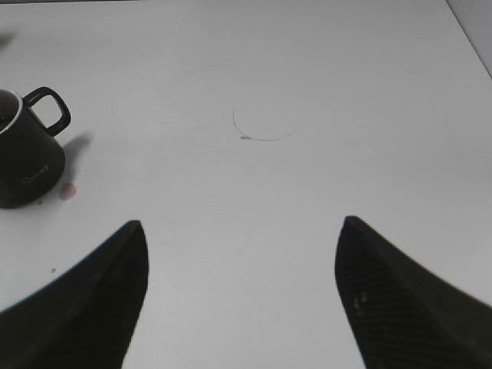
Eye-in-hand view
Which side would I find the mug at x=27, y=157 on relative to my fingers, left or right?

Left.

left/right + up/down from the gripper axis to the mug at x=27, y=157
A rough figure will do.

Left by 20 centimetres / down by 6 centimetres.

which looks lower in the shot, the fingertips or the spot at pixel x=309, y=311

The spot at pixel x=309, y=311.

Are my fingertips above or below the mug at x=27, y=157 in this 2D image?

Below.

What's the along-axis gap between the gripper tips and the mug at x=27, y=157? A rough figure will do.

23 centimetres.

